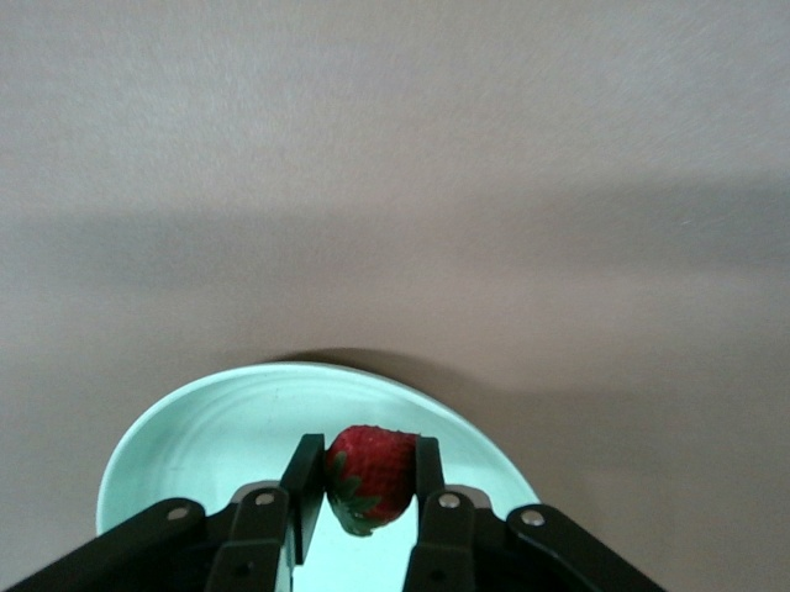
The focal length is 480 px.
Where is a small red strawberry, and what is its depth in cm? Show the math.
Location: (368, 456)
Edges: (367, 534), (371, 427)
Apparent span = sqrt((371 - 367)^2 + (534 - 427)^2) = 107 px
True span ≈ 3.2 cm
Distance from the camera = focal length * true span / apparent span = 480 * 3.2 / 107 = 14.4 cm
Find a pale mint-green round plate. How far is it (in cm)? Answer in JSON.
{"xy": [226, 432], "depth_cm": 20.7}
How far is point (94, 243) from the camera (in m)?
0.195
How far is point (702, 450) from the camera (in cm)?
18.3
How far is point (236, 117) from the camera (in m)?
0.173
